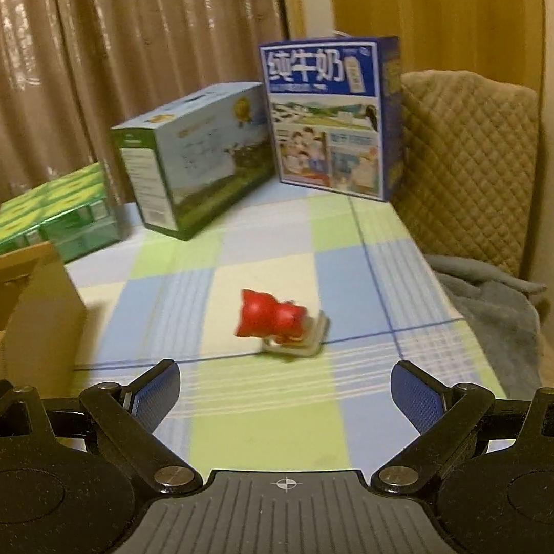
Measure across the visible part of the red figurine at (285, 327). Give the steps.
Physical size ≈ 9.5 cm
Edges: (240, 313), (322, 340)
Size in pixels = √((322 − 240)² + (340 − 313)²) = 86 px
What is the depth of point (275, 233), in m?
0.612
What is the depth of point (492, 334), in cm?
68.7
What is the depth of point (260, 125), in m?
0.705
